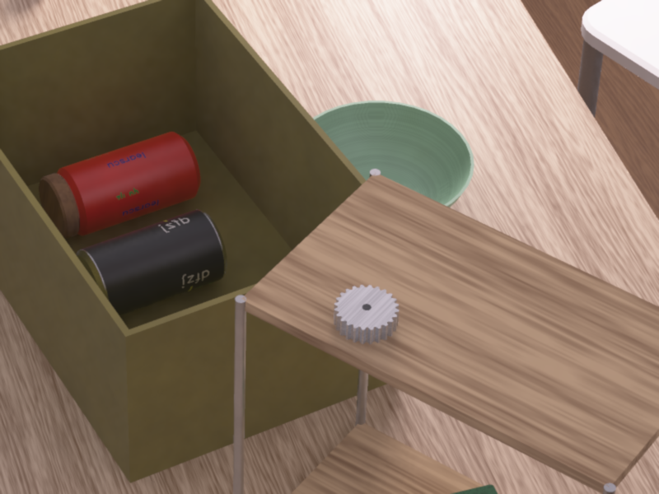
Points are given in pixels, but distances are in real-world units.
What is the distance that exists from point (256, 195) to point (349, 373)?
0.257 m

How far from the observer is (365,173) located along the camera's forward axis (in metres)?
2.393

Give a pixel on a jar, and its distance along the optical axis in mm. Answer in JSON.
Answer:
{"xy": [120, 185], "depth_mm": 2284}

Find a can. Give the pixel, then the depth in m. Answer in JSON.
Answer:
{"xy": [157, 261], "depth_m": 2.212}

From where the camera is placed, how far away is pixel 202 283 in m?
2.247

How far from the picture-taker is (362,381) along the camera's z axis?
2111mm

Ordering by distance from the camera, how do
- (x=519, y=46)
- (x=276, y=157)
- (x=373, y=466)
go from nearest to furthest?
(x=373, y=466) < (x=276, y=157) < (x=519, y=46)

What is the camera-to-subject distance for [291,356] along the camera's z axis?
2.106 meters

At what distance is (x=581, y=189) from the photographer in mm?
2392

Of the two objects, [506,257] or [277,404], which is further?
[277,404]

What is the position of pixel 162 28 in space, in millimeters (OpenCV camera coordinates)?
(-152, -200, 2329)

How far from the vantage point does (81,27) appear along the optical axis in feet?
7.474

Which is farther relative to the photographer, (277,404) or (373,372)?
(277,404)

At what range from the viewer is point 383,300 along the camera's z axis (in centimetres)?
183.5

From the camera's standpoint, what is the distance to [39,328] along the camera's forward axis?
2.194 meters

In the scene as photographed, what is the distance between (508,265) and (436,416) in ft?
1.027

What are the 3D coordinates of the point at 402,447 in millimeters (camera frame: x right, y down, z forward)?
(61, 168, 2128)

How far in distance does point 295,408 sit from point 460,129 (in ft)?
1.374

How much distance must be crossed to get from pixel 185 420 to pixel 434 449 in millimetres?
215
